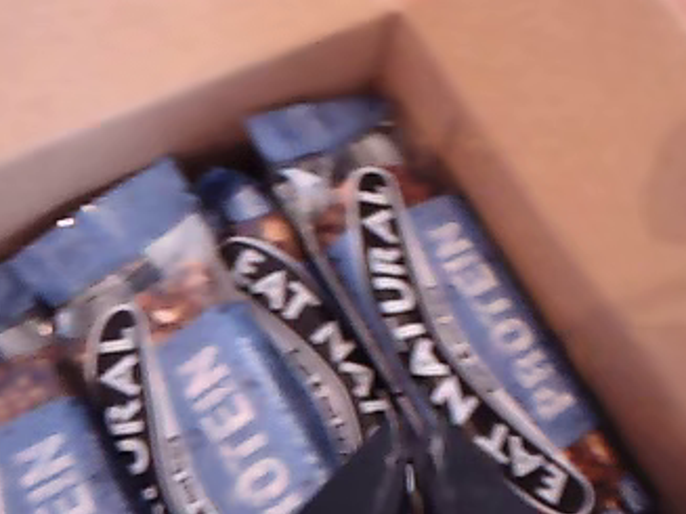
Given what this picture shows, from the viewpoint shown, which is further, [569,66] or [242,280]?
[242,280]

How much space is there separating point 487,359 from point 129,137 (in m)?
0.096

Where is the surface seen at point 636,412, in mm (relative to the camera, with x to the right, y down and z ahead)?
(66, 35, 212)

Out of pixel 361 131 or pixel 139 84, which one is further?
pixel 361 131

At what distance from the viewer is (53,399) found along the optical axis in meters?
0.217

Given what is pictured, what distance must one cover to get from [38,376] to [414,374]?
0.281 feet

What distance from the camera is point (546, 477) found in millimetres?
209

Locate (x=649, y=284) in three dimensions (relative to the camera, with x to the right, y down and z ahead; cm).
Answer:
(6.4, 0.6, 19.7)

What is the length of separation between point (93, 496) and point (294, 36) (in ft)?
0.365

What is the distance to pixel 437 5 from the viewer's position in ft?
0.718

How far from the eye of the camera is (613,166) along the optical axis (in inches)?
7.77

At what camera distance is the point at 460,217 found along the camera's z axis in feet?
0.770

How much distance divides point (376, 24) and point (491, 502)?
0.491 ft

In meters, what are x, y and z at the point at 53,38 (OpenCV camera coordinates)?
(-0.061, -0.046, 0.203)

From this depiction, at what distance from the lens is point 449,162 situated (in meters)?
0.237

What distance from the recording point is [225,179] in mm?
238

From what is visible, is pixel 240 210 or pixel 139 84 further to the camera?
pixel 240 210

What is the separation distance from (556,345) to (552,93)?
0.062 meters

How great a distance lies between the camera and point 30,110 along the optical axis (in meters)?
0.202

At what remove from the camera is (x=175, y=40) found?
0.210 m

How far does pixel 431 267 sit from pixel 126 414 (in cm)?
7.7
